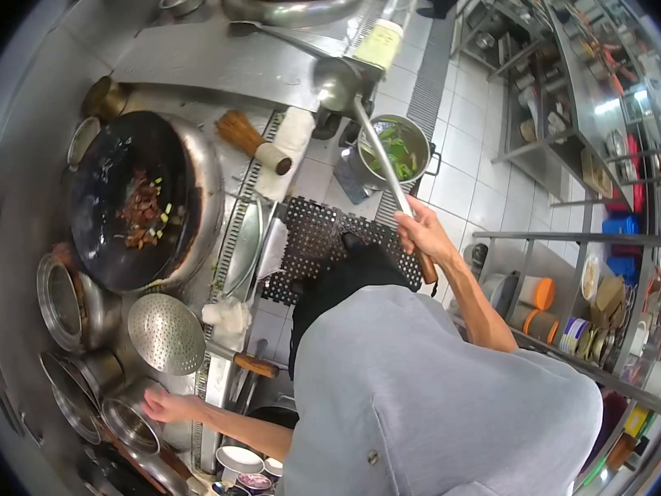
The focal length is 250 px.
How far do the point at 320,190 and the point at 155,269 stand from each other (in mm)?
977

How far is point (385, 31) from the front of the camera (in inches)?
22.86

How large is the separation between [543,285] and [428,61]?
5.292ft

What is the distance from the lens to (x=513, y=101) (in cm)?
123.4

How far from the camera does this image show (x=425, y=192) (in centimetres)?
140.9

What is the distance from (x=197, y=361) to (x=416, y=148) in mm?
1007

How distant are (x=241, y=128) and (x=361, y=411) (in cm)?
63.8

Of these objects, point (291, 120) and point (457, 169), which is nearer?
point (291, 120)

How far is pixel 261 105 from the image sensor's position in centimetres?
64.9

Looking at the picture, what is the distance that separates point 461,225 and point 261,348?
1.38m

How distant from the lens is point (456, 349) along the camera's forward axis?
0.25m

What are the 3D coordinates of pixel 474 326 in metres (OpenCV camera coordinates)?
(0.241, 0.131, 0.362)

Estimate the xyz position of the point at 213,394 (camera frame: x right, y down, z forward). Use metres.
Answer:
(-0.347, 0.424, 0.594)

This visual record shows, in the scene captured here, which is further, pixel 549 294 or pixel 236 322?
pixel 549 294

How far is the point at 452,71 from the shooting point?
4.450 feet

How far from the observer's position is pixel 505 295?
1.14 meters

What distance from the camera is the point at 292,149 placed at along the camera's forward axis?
598 millimetres

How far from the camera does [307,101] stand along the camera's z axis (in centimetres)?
59.6

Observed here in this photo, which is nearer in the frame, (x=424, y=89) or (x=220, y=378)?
(x=220, y=378)

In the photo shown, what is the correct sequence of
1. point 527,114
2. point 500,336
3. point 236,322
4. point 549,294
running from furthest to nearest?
point 527,114, point 549,294, point 236,322, point 500,336

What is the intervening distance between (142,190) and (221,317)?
408 mm

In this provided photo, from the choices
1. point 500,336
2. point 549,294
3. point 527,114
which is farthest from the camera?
point 527,114

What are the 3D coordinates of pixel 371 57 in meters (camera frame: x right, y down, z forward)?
(0.116, -0.563, 0.589)
